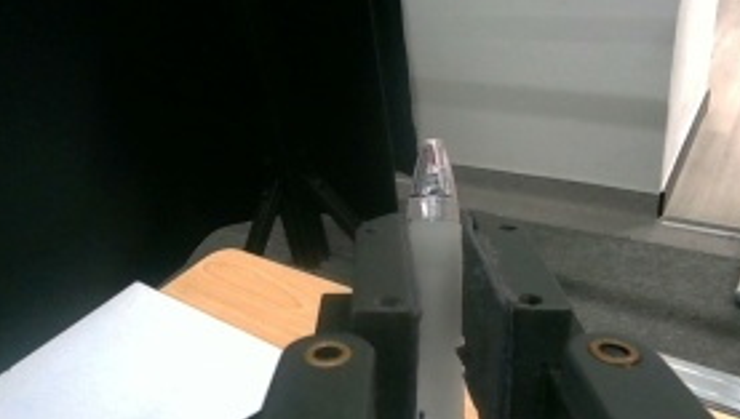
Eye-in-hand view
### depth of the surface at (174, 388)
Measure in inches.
16.2 inches

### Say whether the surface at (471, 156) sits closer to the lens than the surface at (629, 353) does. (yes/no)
no

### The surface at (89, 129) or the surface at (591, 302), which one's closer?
the surface at (89, 129)

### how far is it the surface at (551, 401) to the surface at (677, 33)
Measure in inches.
59.3 inches

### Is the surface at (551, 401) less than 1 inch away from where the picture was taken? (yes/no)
no

